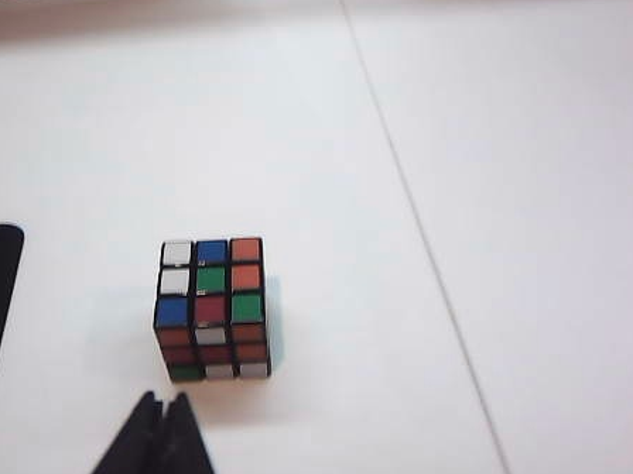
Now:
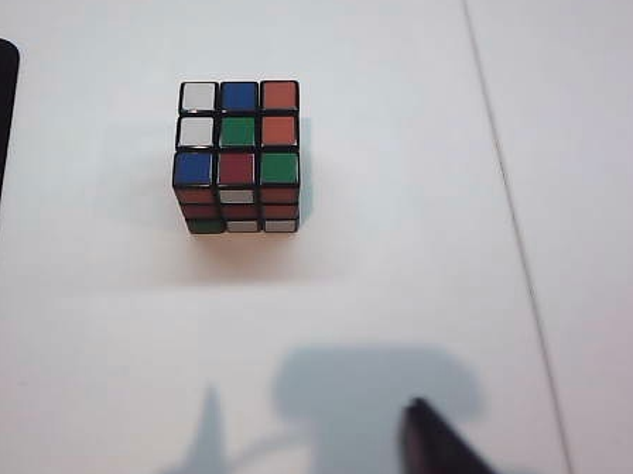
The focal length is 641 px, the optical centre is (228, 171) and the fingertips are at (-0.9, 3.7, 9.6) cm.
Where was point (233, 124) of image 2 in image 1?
[206, 274]
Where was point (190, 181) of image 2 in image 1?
[169, 323]
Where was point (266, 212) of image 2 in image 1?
[239, 354]
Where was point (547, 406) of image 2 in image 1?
out of view
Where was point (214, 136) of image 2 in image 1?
[190, 284]
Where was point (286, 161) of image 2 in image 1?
[252, 302]
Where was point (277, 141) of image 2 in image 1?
[245, 286]
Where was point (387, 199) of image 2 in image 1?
[352, 343]
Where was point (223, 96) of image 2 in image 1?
[198, 252]
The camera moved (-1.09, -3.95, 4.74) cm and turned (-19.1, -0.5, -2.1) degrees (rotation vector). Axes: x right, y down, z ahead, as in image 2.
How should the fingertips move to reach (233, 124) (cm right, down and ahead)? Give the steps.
Match in image 1: (206, 274)
Lens distortion: small
With the camera's turn undone = (206, 274) rotated by (19.1, 0.5, 2.1) degrees = (212, 58)
Shift in y = 58 - 124 = -66 px
Pixels from centre = 58 - 171 = -113 px
Depth = (focal length · move down - pixels from centre · move ahead) / shift = (641 · (-3.95) - (-113) · 4.74) / (-66) = (-2531.95 - (-535.62)) / (-66) = -1996.33 / (-66) = 30.2 cm
Right of the camera = (x - centre x) · depth / focal length = (233 - 228) · 30.2 / 641 = 0.2 cm
Down from the camera = (y - centre y) · depth / focal length = (124 - 171) · 30.2 / 641 = -2.2 cm
From the fingertips = (right, down, depth) - fingertips = (0.2, -2.2, 30.2) - (-0.9, 3.7, 9.6) = (1.1, -5.9, 20.6) cm
If I closed now, would that point be between the fingertips? no
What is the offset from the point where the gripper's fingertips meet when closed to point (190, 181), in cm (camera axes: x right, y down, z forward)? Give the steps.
Match in image 1: (169, 323)
Lens distortion: small
With the camera's turn undone = (169, 323) rotated by (19.1, 0.5, 2.1) degrees = (174, 104)
Shift in y = 104 - 181 = -77 px
Pixels from centre = 104 - 171 = -67 px
Depth = (focal length · move down - pixels from centre · move ahead) / shift = (641 · (-3.95) - (-67) · 4.74) / (-77) = (-2531.95 - (-317.58)) / (-77) = -2214.37 / (-77) = 28.8 cm
Right of the camera = (x - centre x) · depth / focal length = (190 - 228) · 28.8 / 641 = -1.7 cm
Down from the camera = (y - centre y) · depth / focal length = (181 - 171) · 28.8 / 641 = 0.4 cm
From the fingertips = (right, down, depth) - fingertips = (-1.7, 0.4, 28.8) - (-0.9, 3.7, 9.6) = (-0.8, -3.3, 19.2) cm
If I closed now, would that point be between the fingertips? no
